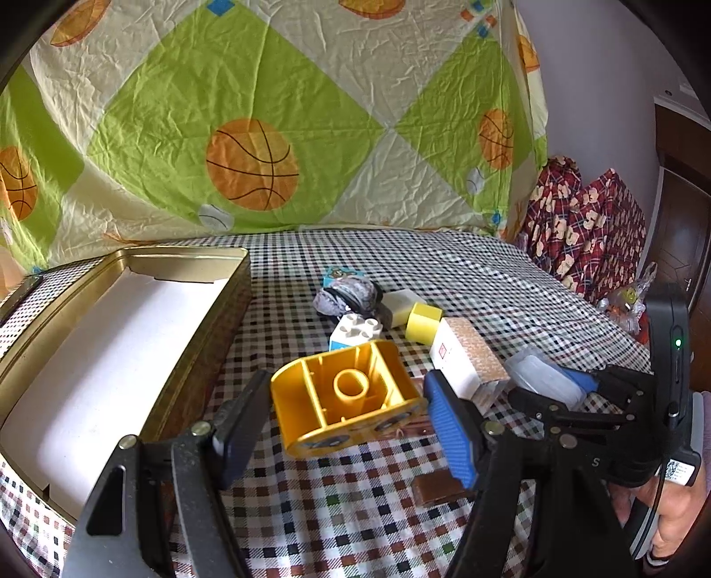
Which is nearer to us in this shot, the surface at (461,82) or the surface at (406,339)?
surface at (406,339)
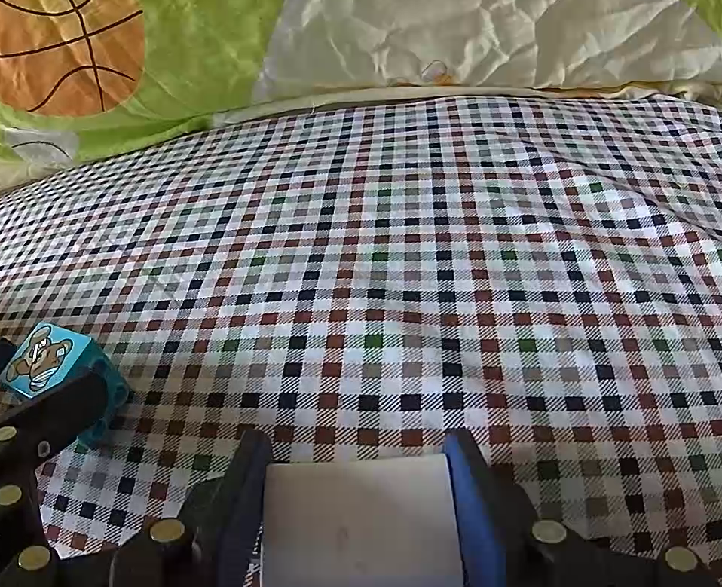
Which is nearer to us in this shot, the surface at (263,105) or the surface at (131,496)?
surface at (131,496)
